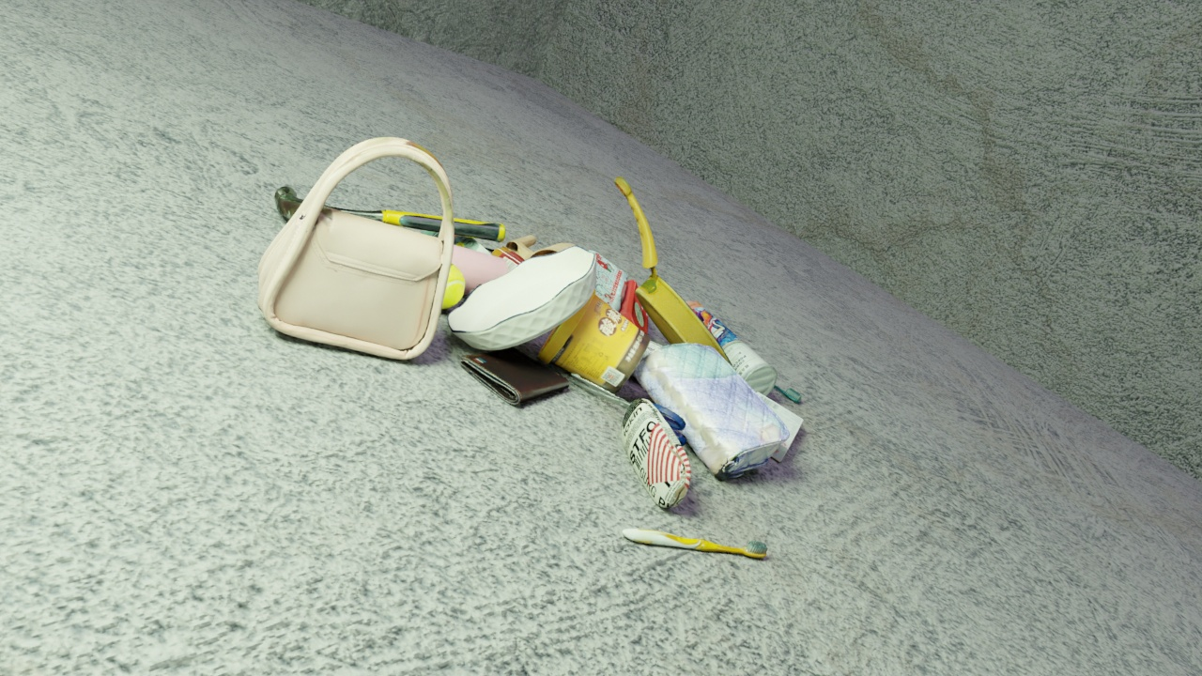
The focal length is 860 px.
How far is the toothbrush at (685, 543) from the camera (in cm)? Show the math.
Edge pixels: (623, 535), (767, 550)
Actual size across the line of sight ~ 15.2 cm
Apparent size = sqrt((767 - 623)**2 + (550 - 535)**2) = 145 px
Distance = focal length * actual size / apparent size = 860 * 15.2 / 145 = 90.2 cm
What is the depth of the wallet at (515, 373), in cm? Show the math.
Edge pixels: (461, 360), (568, 386)
Actual size across the line of sight ~ 13.6 cm
Apparent size = sqrt((568 - 461)**2 + (386 - 360)**2) = 110 px
Distance = focal length * actual size / apparent size = 860 * 13.6 / 110 = 106.3 cm
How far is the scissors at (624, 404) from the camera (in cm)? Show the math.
Edge pixels: (570, 373), (687, 439)
Actual size across the line of sight ~ 17.2 cm
Apparent size = sqrt((687 - 570)**2 + (439 - 373)**2) = 134 px
Distance = focal length * actual size / apparent size = 860 * 17.2 / 134 = 110.4 cm
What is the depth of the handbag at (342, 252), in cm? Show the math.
Edge pixels: (375, 137), (375, 356)
Actual size across the line of sight ~ 23.5 cm
Apparent size = 356 - 137 = 219 px
Distance = focal length * actual size / apparent size = 860 * 23.5 / 219 = 92.3 cm
